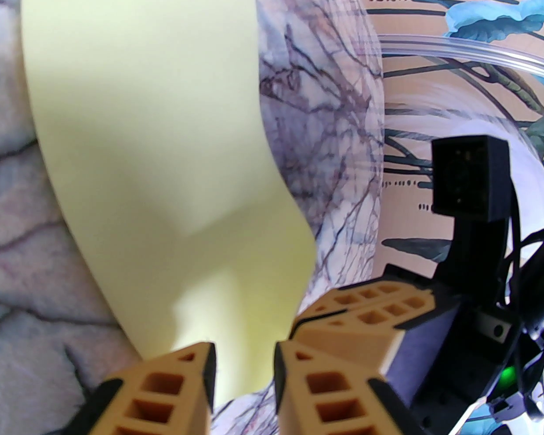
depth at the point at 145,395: 5.5 centimeters
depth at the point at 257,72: 12.2 centimeters
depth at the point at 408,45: 49.1 centimeters
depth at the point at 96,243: 6.7 centimeters
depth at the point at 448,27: 39.2 centimeters
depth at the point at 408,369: 9.3 centimeters
